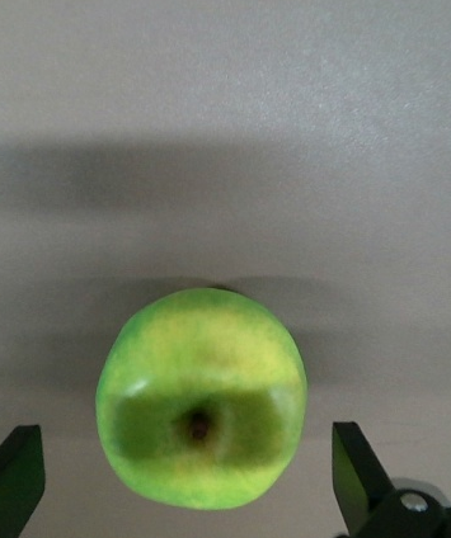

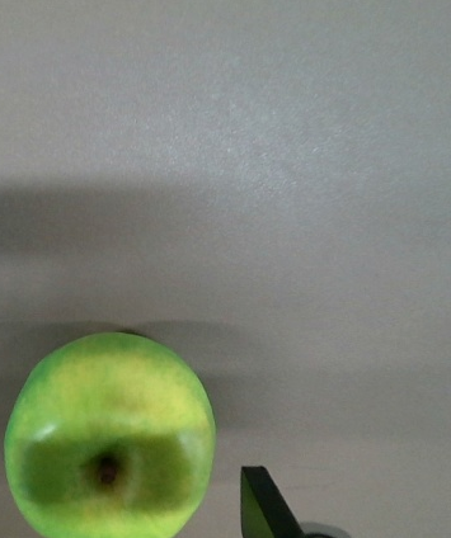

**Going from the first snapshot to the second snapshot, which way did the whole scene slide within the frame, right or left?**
Left.

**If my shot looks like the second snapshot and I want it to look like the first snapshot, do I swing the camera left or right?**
Left.

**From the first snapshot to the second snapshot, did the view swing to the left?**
No.

